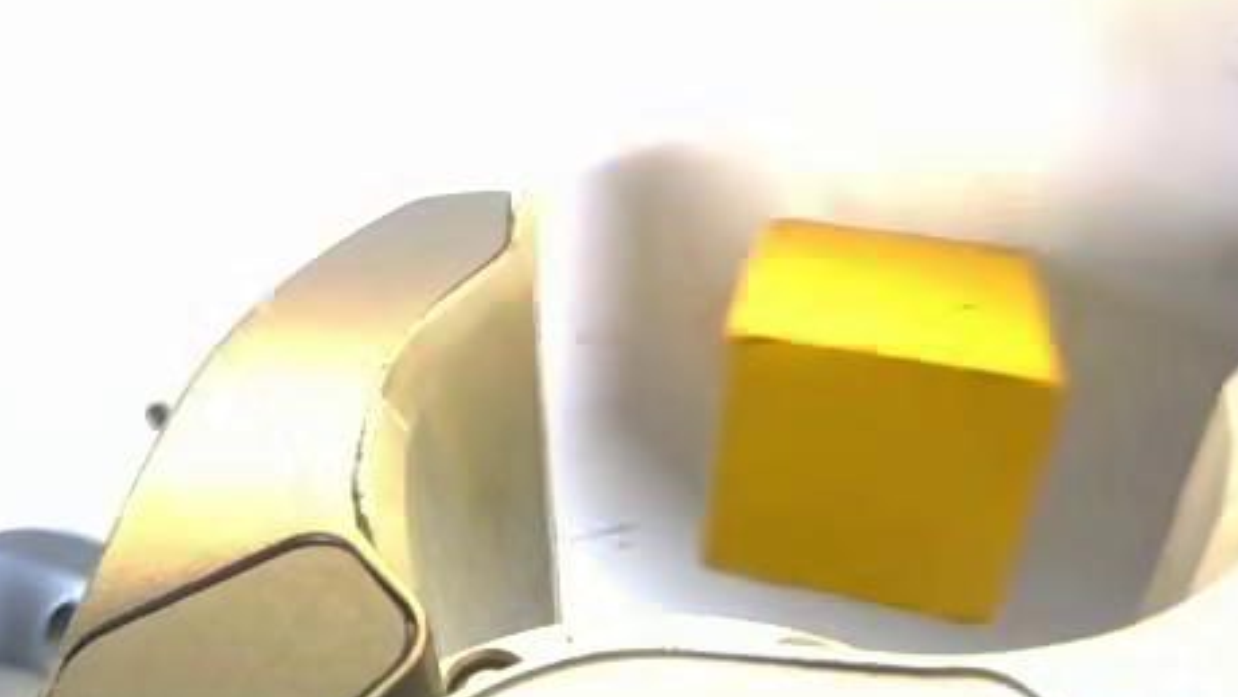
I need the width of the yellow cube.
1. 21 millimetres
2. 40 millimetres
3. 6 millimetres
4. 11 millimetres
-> 2. 40 millimetres
